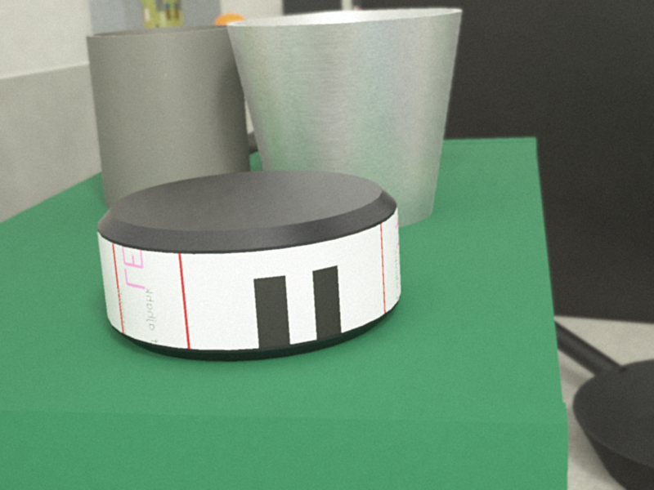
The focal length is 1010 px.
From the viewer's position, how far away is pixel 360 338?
272 mm

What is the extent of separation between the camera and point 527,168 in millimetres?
480

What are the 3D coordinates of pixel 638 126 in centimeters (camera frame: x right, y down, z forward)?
(33.4, -12.7, 108.3)

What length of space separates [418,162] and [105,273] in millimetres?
146

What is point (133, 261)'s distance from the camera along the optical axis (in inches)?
10.22

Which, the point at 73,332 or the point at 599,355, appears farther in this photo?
the point at 599,355

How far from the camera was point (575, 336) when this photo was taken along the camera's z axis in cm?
95.8

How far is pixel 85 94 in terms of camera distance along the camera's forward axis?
1200 mm

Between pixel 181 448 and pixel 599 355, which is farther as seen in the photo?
pixel 599 355

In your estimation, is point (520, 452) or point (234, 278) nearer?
point (520, 452)

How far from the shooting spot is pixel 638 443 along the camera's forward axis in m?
0.852

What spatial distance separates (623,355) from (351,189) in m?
0.828

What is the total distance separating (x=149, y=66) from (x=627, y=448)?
59.2 centimetres

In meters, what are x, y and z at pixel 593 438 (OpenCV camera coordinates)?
(0.205, 0.149, 0.777)

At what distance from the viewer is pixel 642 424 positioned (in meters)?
0.885

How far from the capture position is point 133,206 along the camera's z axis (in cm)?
28.5

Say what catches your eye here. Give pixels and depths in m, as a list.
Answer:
- mug [167, 106]: 0.416 m
- cup [352, 95]: 0.359 m
